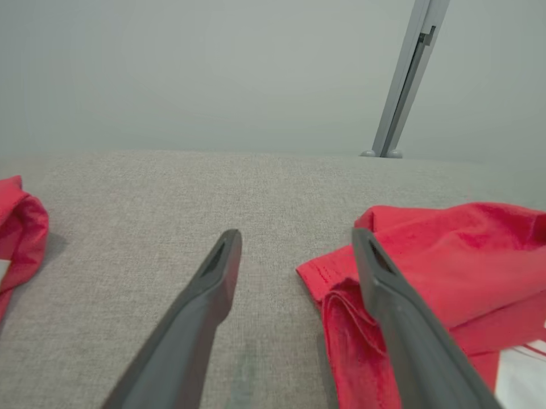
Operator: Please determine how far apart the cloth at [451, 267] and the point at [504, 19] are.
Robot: approx. 619 mm
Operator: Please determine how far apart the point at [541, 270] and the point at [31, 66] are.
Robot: approx. 752 mm
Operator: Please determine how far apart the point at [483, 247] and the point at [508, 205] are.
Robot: approx. 48 mm
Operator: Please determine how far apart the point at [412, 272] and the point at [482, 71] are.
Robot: approx. 622 mm
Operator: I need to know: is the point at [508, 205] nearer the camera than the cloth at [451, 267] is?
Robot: no
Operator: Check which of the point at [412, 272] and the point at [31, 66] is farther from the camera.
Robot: the point at [31, 66]
